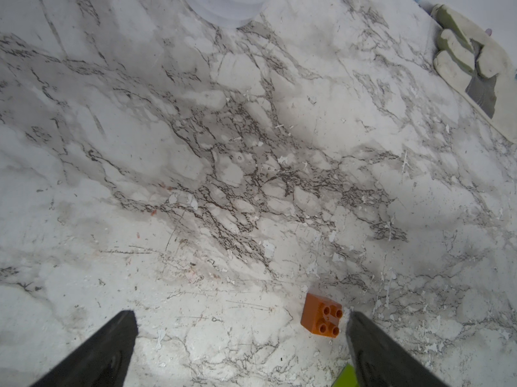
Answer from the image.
- Lateral offset, tool tip to the orange brick?
(A) 8.2 cm to the left
(B) 8.2 cm to the right
- B
- What's the forward offset of the orange brick from the fingertips along the tool axis?
(A) 5.5 cm
(B) 8.0 cm
(C) 3.8 cm
- B
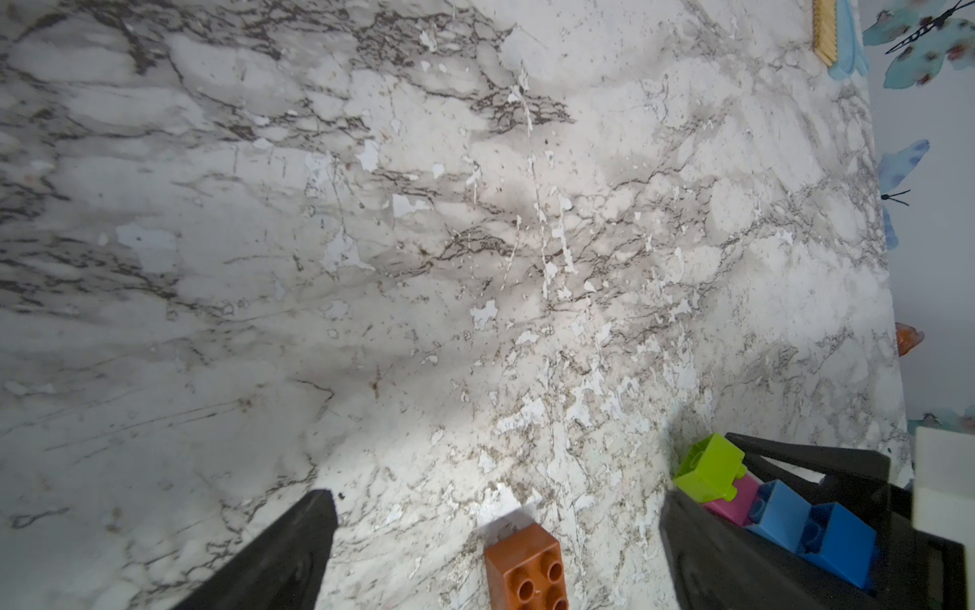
- Lateral offset, tool tip to the orange brick at (524,568)? In cm, please.
- 1.5 cm to the right
- What's the forward offset of the orange brick at (524,568) from the fingertips along the tool axis?
(A) 5.5 cm
(B) 1.2 cm
(C) 0.6 cm
(D) 2.6 cm
- D
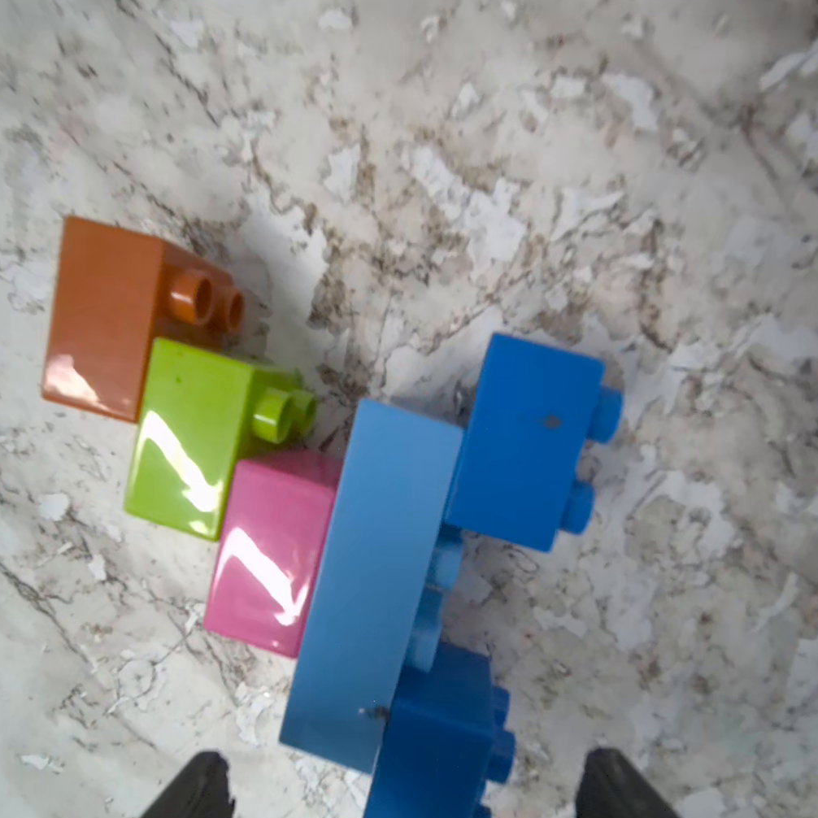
- Lateral offset, tool tip to the green brick?
(A) 3.8 cm to the right
(B) 3.8 cm to the left
- B
- What's the forward offset of the green brick from the fingertips along the tool axis?
(A) 1.9 cm
(B) 3.1 cm
- B
